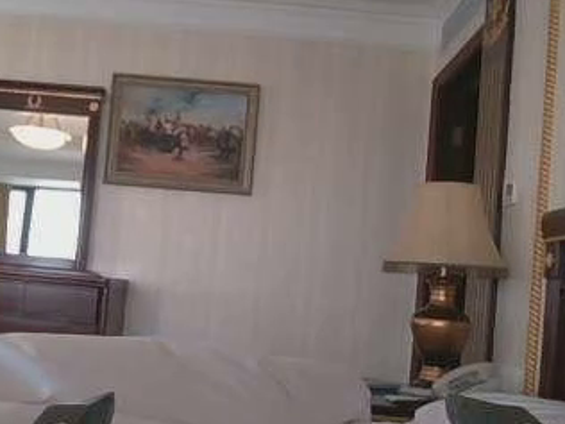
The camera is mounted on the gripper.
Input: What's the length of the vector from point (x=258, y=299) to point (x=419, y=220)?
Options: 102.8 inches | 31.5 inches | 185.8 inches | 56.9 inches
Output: 56.9 inches
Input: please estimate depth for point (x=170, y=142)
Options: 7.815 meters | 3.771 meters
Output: 3.771 meters
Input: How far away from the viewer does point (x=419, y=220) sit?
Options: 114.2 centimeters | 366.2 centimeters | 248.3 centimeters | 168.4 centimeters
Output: 248.3 centimeters
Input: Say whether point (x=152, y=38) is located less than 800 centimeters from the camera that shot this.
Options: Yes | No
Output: Yes
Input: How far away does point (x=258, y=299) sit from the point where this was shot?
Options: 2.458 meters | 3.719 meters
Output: 3.719 meters
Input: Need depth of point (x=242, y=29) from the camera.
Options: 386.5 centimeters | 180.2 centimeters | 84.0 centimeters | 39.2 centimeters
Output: 386.5 centimeters
